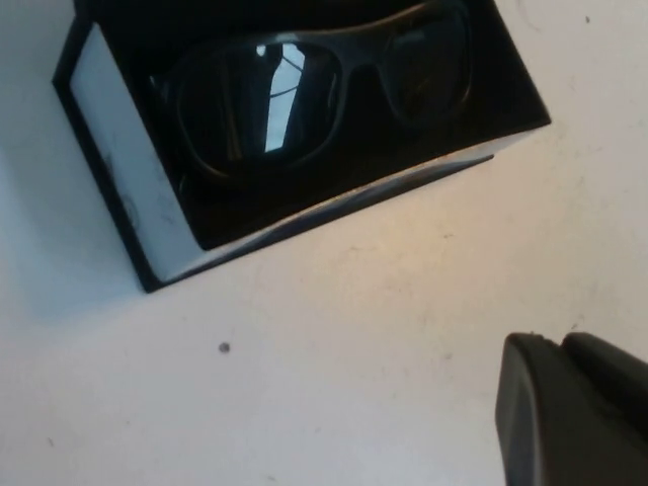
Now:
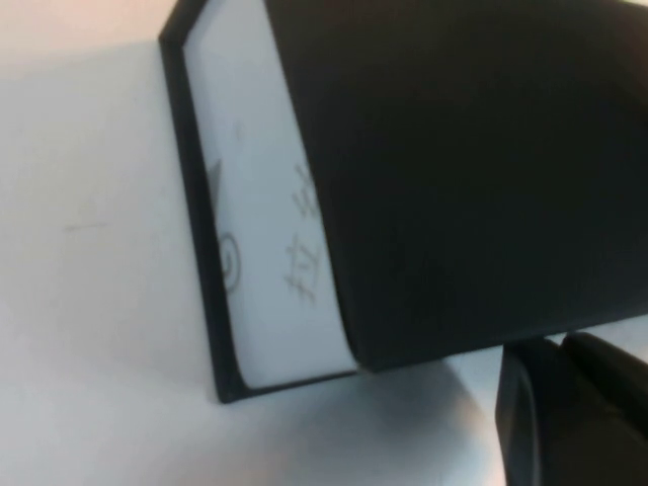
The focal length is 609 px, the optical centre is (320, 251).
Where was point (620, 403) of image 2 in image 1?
on the gripper
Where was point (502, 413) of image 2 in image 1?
on the gripper
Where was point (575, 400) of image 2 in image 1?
on the gripper
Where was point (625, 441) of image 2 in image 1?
on the gripper
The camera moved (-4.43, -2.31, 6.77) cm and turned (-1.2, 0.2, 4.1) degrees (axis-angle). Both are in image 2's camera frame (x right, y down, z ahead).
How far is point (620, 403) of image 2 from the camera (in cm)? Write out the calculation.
Match in image 1: it moves with the camera, so can't triangulate
Estimated depth: about 8.6 cm
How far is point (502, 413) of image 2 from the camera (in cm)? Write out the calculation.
Match in image 1: it moves with the camera, so can't triangulate
Estimated depth: about 11.4 cm
